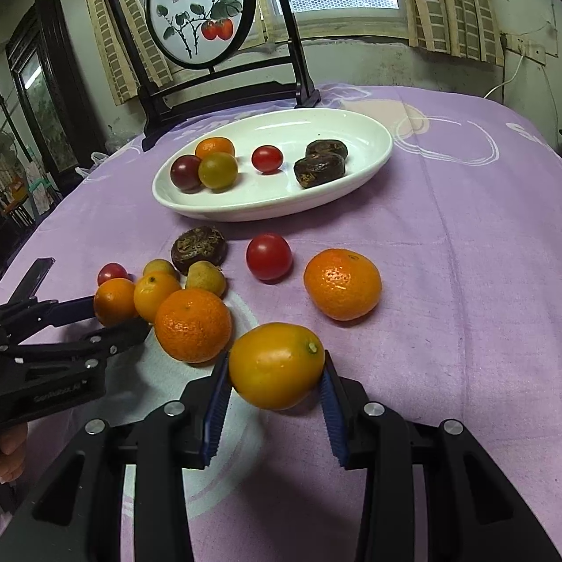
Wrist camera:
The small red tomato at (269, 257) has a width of 1.1 inches.
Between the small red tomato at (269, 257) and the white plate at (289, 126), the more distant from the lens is the white plate.
